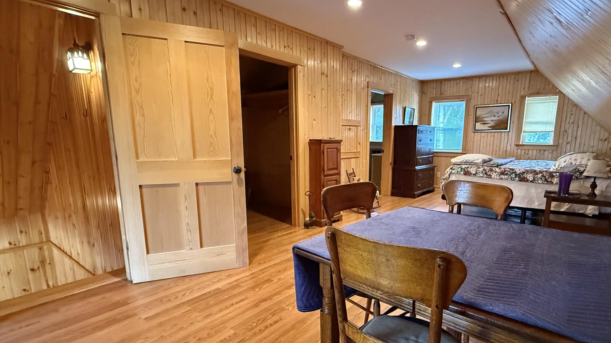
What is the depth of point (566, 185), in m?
3.910
